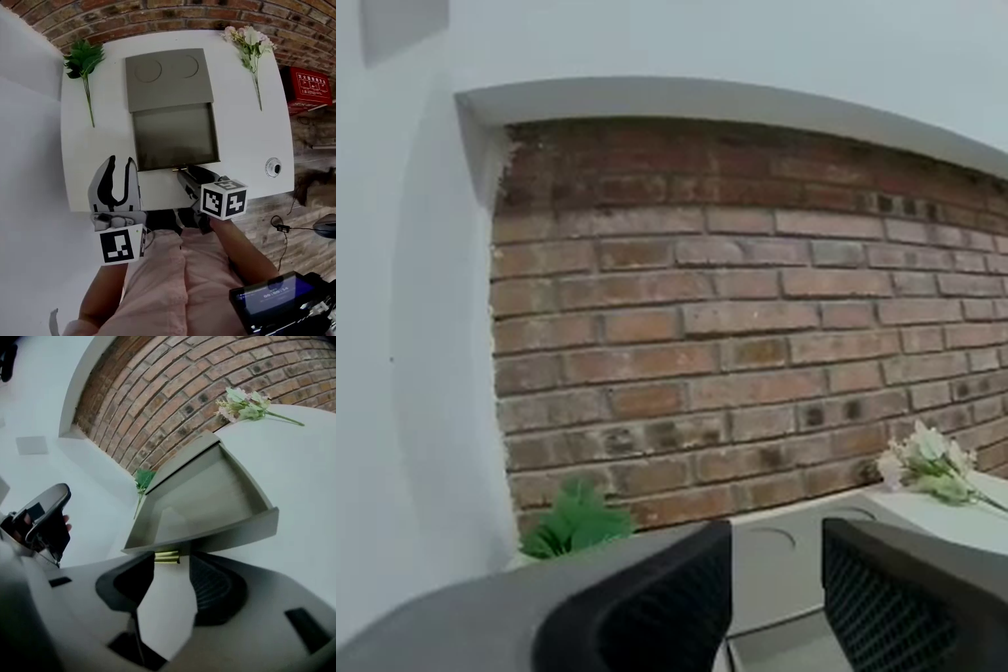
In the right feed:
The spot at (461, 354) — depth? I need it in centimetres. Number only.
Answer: 47.6
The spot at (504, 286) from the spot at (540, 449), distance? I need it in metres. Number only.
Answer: 0.259
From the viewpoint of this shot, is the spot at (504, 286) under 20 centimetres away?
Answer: No.
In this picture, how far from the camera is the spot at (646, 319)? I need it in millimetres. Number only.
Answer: 553
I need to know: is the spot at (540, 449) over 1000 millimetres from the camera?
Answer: No.
